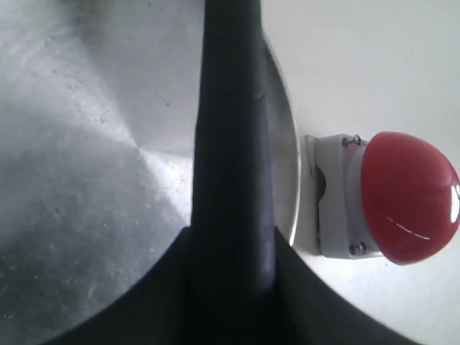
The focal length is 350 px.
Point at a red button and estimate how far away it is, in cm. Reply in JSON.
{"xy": [410, 181], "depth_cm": 21.8}
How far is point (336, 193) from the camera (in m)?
0.24
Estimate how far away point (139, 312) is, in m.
0.07
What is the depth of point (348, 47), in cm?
31.5
